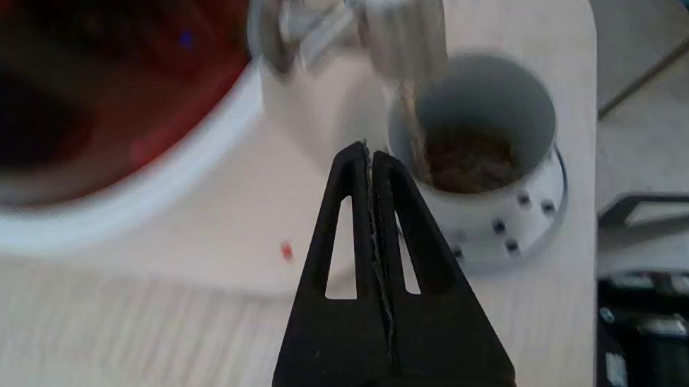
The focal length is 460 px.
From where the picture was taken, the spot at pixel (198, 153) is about 15 cm away.
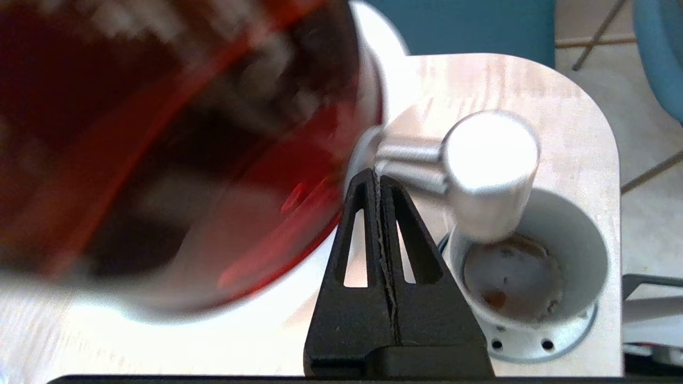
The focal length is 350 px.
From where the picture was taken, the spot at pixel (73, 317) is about 48 cm away.
